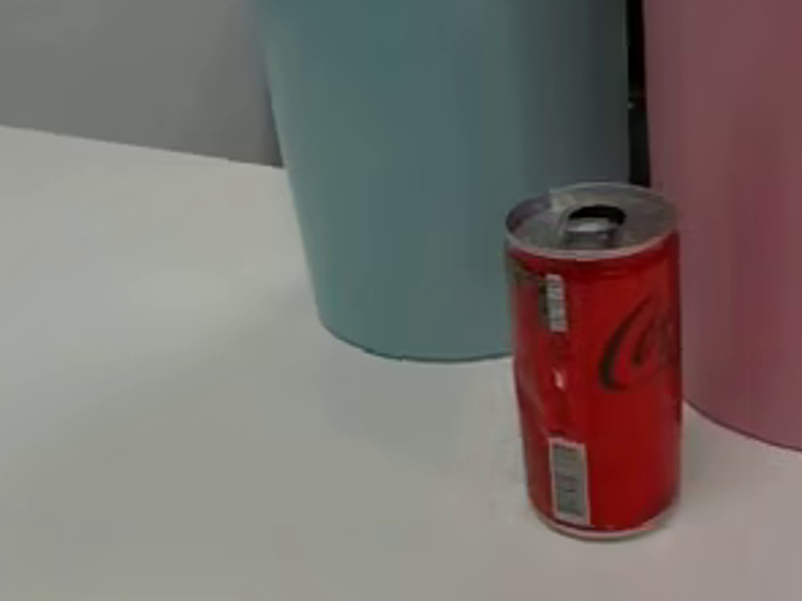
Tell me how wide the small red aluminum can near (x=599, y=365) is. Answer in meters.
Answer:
The small red aluminum can near (x=599, y=365) is approximately 0.049 m in width.
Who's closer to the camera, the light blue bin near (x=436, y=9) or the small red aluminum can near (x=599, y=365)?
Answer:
Looking at the light blue bin near (x=436, y=9) and the small red aluminum can near (x=599, y=365), what sits nearer the lens is the small red aluminum can.
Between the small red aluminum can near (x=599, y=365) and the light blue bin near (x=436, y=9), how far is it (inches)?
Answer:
Between the light blue bin near (x=436, y=9) and the small red aluminum can near (x=599, y=365), the distance is 6.0 in.
